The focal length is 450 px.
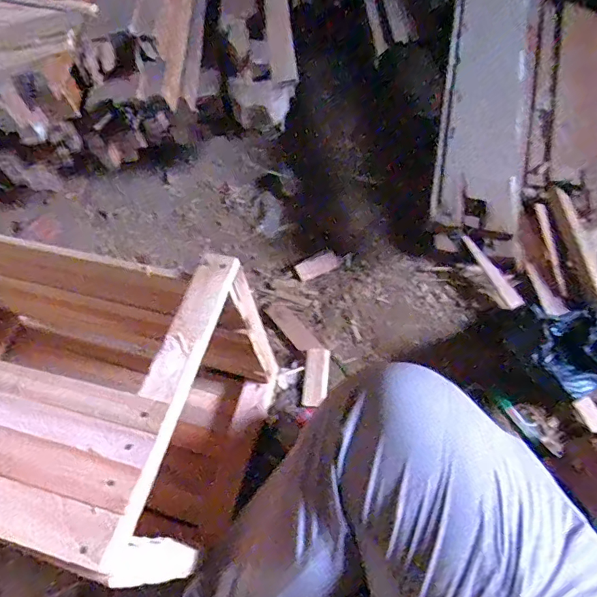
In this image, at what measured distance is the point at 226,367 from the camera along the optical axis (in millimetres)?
748

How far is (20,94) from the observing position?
623 mm

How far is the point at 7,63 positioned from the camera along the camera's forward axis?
606 millimetres

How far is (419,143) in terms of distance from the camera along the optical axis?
2.691 ft

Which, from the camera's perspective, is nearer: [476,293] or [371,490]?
[371,490]

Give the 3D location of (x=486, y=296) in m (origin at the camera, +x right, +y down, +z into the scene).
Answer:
(0.331, -0.004, 0.800)

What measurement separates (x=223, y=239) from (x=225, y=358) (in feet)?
0.898

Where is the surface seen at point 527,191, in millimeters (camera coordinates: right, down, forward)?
(447, -209, 886)

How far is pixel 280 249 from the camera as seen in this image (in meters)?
0.896

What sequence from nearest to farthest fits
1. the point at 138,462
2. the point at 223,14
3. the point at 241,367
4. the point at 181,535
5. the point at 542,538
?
1. the point at 138,462
2. the point at 542,538
3. the point at 181,535
4. the point at 241,367
5. the point at 223,14

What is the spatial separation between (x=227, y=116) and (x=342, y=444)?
635 millimetres

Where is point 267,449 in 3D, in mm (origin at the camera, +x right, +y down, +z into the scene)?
(-48, 233, 699)

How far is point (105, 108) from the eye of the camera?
0.710 m

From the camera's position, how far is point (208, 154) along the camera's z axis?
1.012 meters

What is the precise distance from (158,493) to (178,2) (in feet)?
2.568

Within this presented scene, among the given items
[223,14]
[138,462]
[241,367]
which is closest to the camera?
[138,462]

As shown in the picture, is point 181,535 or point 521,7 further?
point 521,7

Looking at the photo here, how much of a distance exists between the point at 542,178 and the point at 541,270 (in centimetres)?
20.9

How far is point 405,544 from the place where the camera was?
16.57 inches

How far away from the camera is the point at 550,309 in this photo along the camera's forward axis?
30.77 inches

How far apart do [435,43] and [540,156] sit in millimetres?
300

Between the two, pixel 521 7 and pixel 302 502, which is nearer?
pixel 302 502

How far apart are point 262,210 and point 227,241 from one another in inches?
3.96
